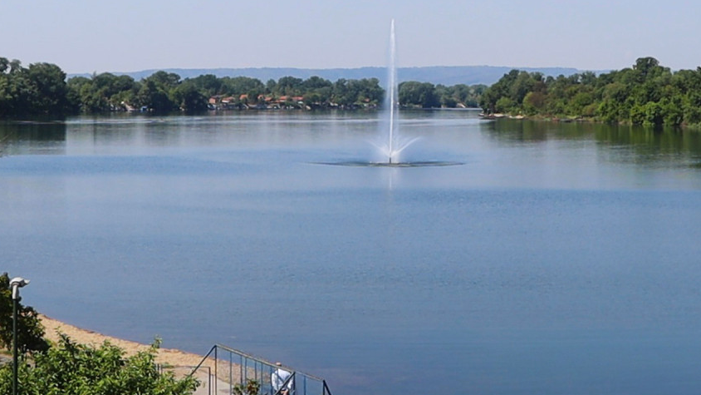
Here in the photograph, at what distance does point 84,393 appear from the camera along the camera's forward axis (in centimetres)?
2262

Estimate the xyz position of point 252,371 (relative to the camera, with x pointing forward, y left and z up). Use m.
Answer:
(35.90, 2.89, -5.14)

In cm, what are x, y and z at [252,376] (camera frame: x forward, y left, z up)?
(3518, 285, -518)

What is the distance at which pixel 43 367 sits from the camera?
2358 cm

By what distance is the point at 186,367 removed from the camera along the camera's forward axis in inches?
1395

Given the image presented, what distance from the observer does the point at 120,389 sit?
23.2 metres

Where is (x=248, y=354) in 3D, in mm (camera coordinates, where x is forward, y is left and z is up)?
(39929, 3348, -5166)

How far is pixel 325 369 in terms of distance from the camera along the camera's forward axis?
3793 cm

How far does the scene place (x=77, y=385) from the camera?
2307 centimetres

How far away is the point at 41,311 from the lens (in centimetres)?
4725

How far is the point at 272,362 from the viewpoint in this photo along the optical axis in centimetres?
3849

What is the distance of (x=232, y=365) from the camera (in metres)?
35.2
